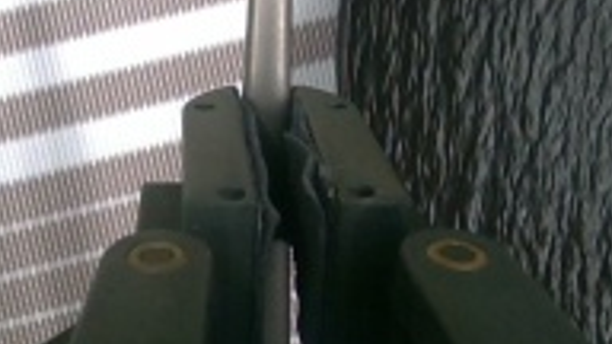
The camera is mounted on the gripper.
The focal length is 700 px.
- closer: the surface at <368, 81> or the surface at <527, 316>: surface at <527, 316>
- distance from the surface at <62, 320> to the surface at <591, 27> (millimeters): 168
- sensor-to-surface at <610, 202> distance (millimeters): 212
